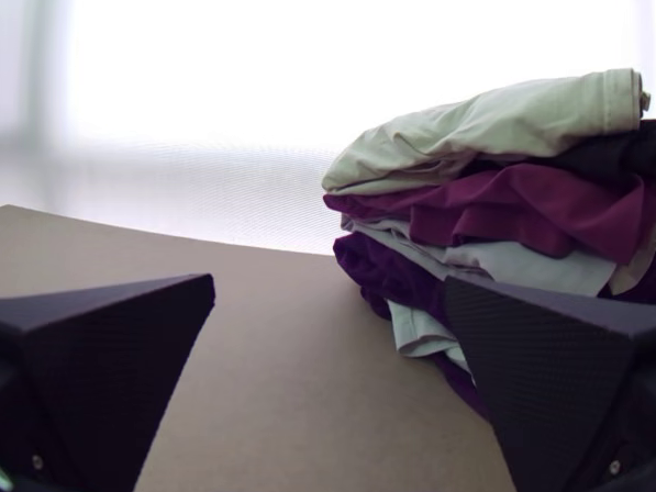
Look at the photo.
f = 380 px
Operator: Give the depth of point (x=166, y=292) relative to the camera.
Robot: Looking through the camera, point (x=166, y=292) is about 8.3 centimeters away.
Operator: What's the distance from my viewpoint to point (x=324, y=291)?
Robot: Seen from the camera, point (x=324, y=291) lies at a depth of 46.7 centimeters.
Operator: Please tell me the depth of point (x=188, y=443) as seen from the camera.
Robot: The depth of point (x=188, y=443) is 22.4 centimeters.
